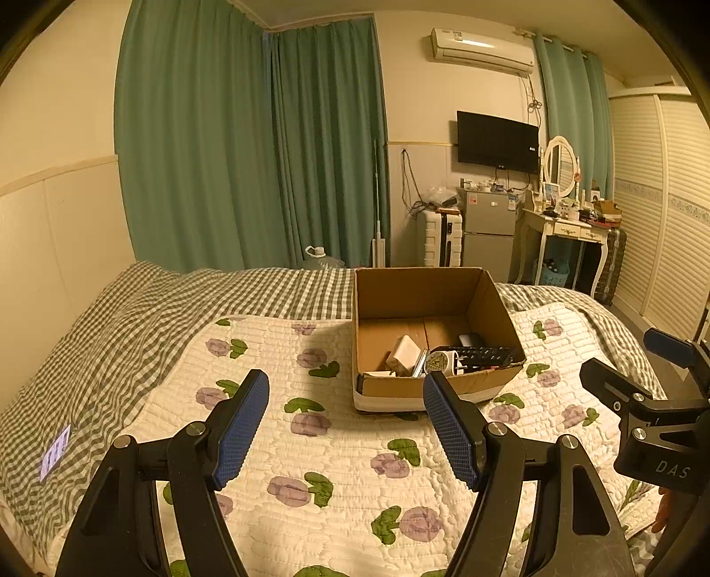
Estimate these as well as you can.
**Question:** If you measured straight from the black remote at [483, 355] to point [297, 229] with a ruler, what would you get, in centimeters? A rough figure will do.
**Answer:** 224

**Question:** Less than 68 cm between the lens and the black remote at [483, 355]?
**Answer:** Yes

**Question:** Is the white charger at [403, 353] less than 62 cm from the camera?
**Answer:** Yes

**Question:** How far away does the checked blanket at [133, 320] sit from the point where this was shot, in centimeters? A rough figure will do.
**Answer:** 47

